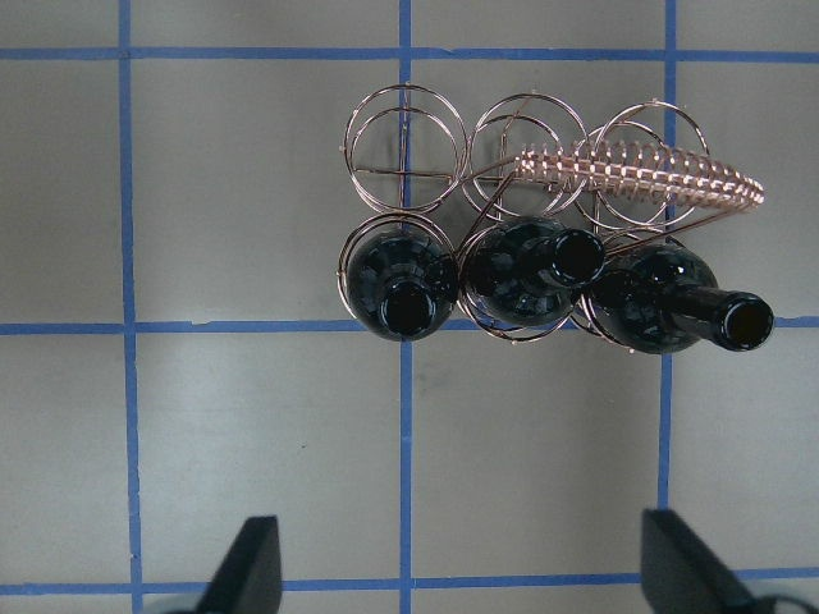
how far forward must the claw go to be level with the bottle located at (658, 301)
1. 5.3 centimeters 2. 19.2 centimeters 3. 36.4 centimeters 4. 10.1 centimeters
2
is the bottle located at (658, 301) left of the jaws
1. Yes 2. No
2
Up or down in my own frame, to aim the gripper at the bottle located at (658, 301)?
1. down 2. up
2
